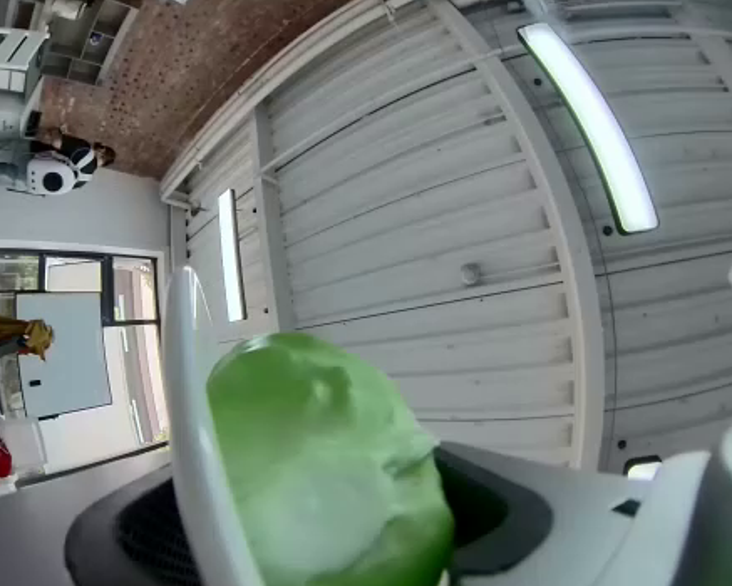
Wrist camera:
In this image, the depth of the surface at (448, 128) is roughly 5.2 ft.
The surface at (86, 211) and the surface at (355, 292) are 11.1 ft apart.
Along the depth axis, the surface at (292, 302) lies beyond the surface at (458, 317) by 1.8 ft.
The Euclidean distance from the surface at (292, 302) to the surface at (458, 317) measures 4.2 ft.
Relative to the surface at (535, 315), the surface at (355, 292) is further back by 1.6 ft.
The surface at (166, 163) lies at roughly 8.0 ft from the camera.
